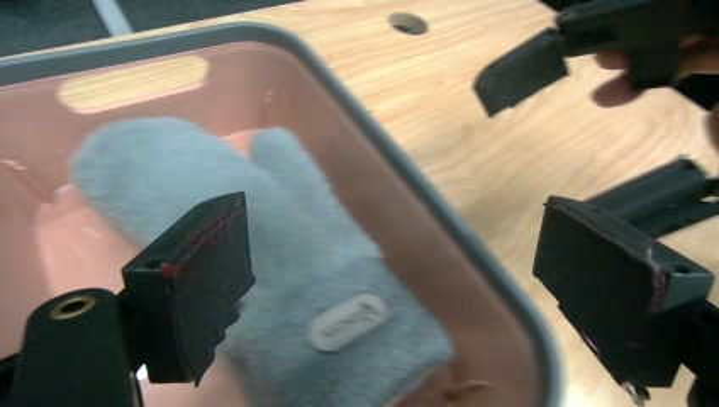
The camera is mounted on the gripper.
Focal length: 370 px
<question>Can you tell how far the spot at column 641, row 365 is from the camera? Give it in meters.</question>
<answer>0.068 m</answer>
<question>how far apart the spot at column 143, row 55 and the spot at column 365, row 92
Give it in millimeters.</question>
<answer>199 mm</answer>
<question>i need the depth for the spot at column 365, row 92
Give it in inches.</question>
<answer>14.1 in</answer>
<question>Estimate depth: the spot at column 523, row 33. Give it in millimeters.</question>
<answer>486 mm</answer>
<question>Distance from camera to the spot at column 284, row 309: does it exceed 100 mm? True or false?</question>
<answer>true</answer>
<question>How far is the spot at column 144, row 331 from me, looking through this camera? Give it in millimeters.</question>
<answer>66 mm</answer>
